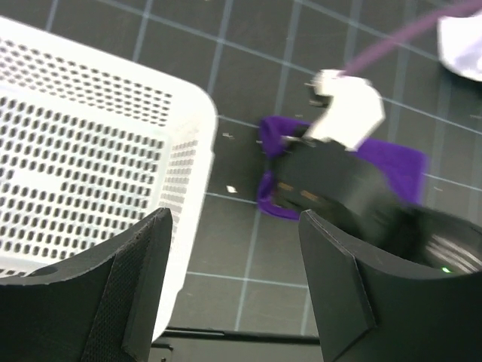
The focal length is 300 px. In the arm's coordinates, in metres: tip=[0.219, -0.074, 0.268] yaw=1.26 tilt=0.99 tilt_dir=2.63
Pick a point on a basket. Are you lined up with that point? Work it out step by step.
Basket: at (108, 136)
Going straight down, the gripper lands at: (191, 213)
Gap right in the picture ≈ -0.091 m
Gap up in the picture ≈ 0.094 m
Picture right, in the arm's axes = (cos(yaw), sin(yaw)) = (cos(1.26), sin(1.26)) = (0.306, 0.952)
Picture up, in the arm's axes = (-sin(yaw), cos(yaw)) = (-0.952, 0.306)
Move = gap right × picture right + gap up × picture up = -0.091 × (0.306, 0.952) + 0.094 × (-0.952, 0.306) = (-0.117, -0.058) m
New position = tip + move = (0.219, -0.074) + (-0.117, -0.058) = (0.102, -0.132) m
Length of the move = √((-0.117)² + (-0.058)²) = 0.131 m
Lined up (within 0.02 m)? 0.131 ≥ 0.02, so no
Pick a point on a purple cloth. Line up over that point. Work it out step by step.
Purple cloth: at (402, 164)
Going straight down, the gripper lands at: (191, 213)
Gap right in the picture ≈ 0.354 m
Gap up in the picture ≈ 0.076 m
Picture right, in the arm's axes = (cos(yaw), sin(yaw)) = (cos(1.26), sin(1.26)) = (0.306, 0.952)
Picture up, in the arm's axes = (-sin(yaw), cos(yaw)) = (-0.952, 0.306)
Move = gap right × picture right + gap up × picture up = 0.354 × (0.306, 0.952) + 0.076 × (-0.952, 0.306) = (0.036, 0.360) m
New position = tip + move = (0.219, -0.074) + (0.036, 0.360) = (0.255, 0.286) m
Length of the move = √(0.036² + 0.360²) = 0.362 m
Lined up already (within 0.02 m)? 0.362 ≥ 0.02, so no
